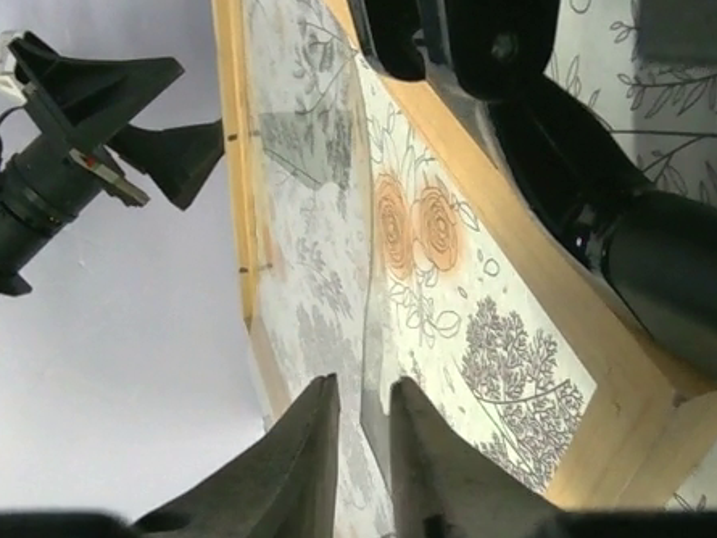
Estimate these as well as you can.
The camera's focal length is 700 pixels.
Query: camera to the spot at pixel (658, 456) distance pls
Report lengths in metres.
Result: ~0.122 m
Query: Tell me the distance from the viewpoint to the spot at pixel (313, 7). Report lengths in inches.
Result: ~11.6 in
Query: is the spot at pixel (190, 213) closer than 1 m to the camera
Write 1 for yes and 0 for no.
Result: 1
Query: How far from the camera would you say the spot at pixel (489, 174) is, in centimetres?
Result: ~16.7 cm
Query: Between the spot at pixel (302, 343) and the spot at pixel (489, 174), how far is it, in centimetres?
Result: ~30.9 cm
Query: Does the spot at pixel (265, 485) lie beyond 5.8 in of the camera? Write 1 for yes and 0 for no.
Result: 0
